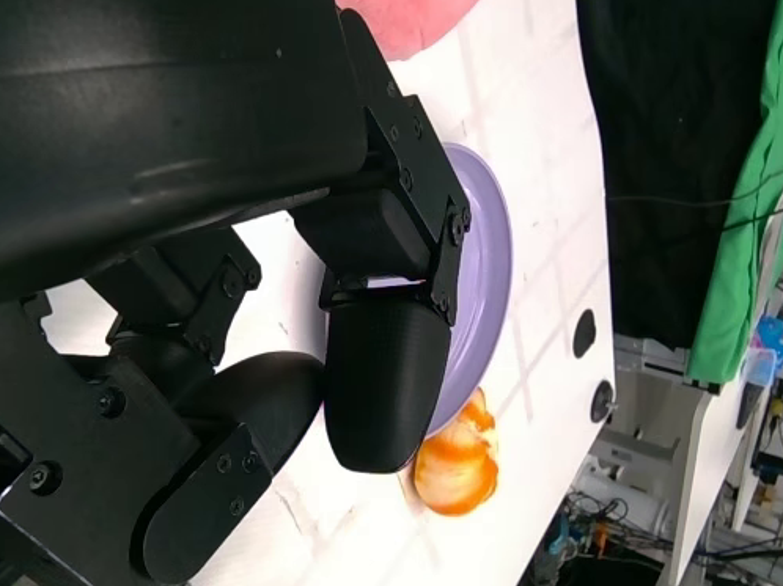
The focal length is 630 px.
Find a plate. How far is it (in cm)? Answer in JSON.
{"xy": [472, 274], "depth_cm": 45.7}
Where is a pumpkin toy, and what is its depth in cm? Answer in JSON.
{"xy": [456, 456], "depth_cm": 44.8}
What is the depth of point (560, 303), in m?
0.623
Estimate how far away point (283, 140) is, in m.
0.079
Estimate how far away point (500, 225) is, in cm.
44.8
